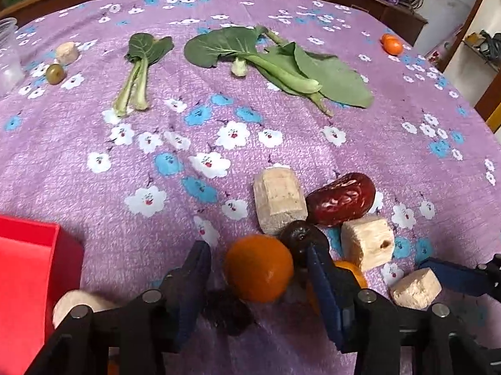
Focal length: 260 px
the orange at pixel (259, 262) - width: 0.033 meters
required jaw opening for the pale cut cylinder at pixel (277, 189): 0.027 meters
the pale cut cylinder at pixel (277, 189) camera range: 0.139 meters
